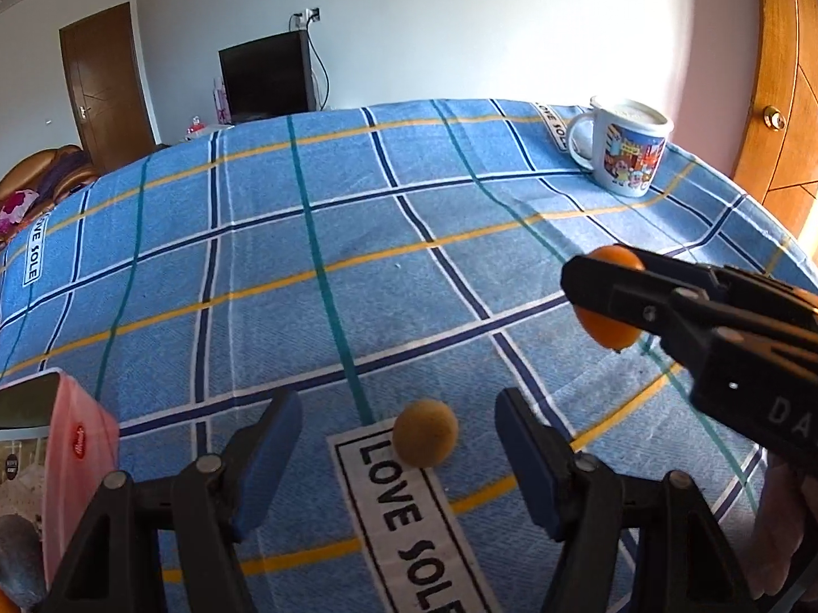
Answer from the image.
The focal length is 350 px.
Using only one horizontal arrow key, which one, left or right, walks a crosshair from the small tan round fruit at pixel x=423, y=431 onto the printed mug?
right
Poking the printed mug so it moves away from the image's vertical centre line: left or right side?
left
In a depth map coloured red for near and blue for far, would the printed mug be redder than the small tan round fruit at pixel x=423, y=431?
no
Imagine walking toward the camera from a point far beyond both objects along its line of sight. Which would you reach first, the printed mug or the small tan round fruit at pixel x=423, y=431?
the printed mug
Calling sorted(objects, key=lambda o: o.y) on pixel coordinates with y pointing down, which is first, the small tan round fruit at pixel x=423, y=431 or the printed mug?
the printed mug
